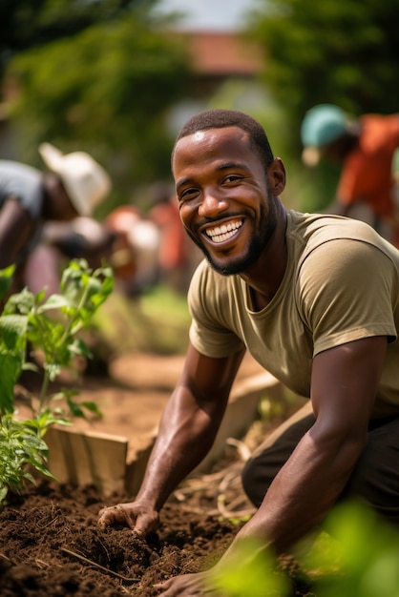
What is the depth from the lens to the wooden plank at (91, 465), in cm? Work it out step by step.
Edges: (48, 459), (126, 459)
Actual size across the view ~ 29.7 cm
Size in the image = 126 - 48 = 78 px
Focal length ~ 860 px
Depth = focal length * actual size / size in the image = 860 * 29.7 / 78 = 327.5 cm
